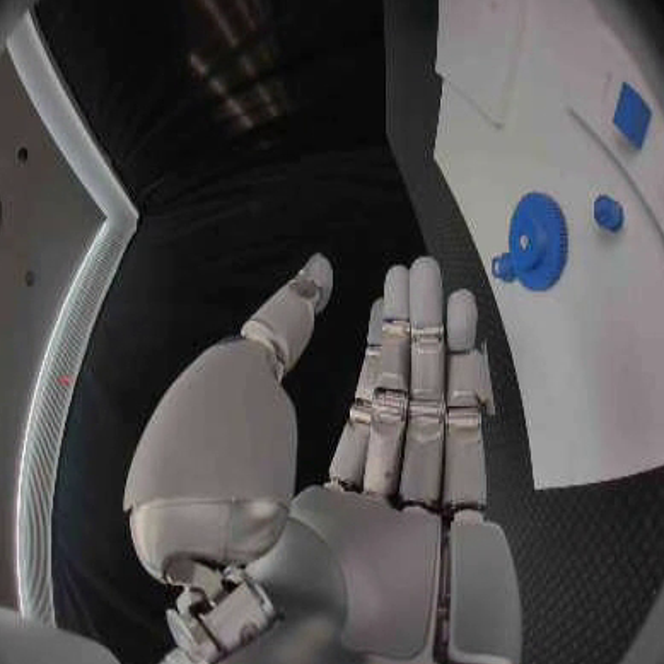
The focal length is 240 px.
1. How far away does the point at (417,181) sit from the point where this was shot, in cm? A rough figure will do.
45cm
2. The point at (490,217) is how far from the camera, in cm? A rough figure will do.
21cm
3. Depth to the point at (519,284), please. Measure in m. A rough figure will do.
0.16m
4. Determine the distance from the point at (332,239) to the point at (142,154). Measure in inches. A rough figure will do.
49in
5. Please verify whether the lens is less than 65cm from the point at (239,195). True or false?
false
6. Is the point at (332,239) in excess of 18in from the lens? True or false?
true
